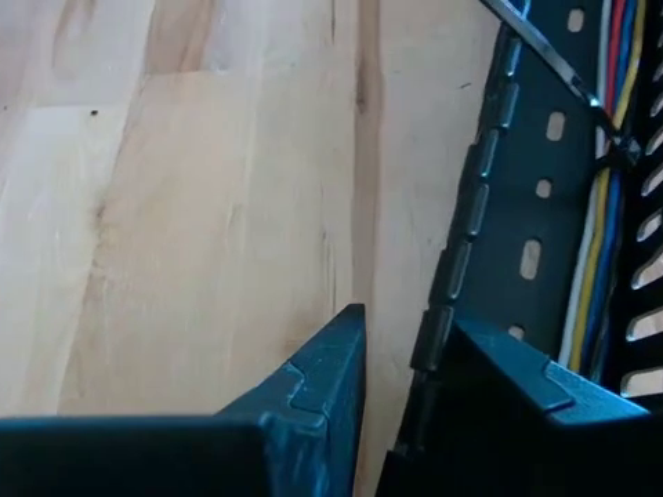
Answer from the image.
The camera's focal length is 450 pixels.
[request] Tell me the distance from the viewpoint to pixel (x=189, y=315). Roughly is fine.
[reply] The depth is 15 centimetres.
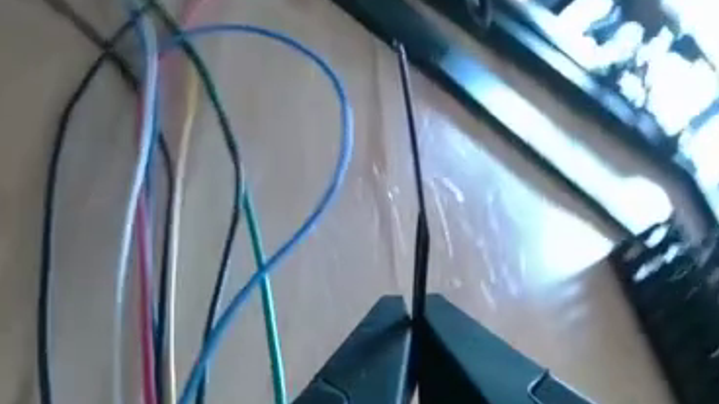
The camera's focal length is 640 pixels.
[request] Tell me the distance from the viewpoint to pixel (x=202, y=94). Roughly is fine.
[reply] The depth is 24 centimetres.
